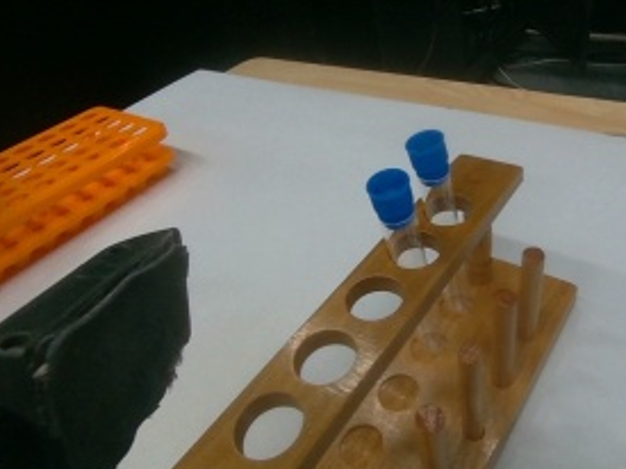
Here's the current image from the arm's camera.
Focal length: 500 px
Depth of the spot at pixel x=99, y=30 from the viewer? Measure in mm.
I'd estimate 1144 mm.
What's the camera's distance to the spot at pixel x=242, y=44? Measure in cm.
154.2 cm, roughly.
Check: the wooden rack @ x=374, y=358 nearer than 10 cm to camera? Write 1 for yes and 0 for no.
0
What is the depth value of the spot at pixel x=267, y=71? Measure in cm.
Depth: 70.3 cm.
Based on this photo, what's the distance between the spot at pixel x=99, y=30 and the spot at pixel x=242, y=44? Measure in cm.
Approximately 49.1 cm.
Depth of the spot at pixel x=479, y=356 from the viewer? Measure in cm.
The depth is 17.5 cm.
